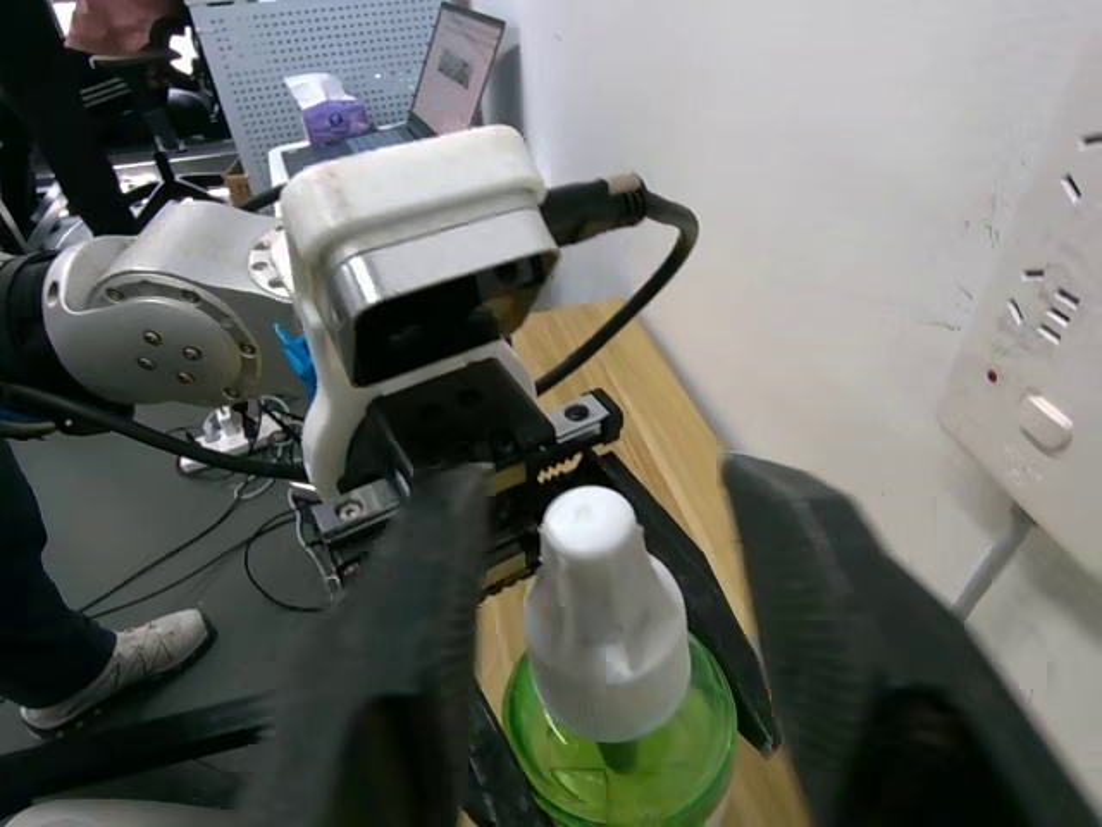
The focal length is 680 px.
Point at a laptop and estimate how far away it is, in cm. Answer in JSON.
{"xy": [465, 42], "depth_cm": 90.7}
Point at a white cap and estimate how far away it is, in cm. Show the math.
Pixel: (606, 628)
Endpoints: (526, 619), (684, 608)
Size in the image = √((684 - 526)² + (619 - 608)²) = 158 px
Real size ≈ 2.9 cm
Distance from the camera = focal length · real size / size in the image = 680 · 2.9 / 158 = 12.5 cm
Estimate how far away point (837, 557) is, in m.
0.07
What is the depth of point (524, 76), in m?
0.86
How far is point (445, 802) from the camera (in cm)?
6.9
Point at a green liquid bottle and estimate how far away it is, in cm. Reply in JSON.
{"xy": [622, 727], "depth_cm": 12.1}
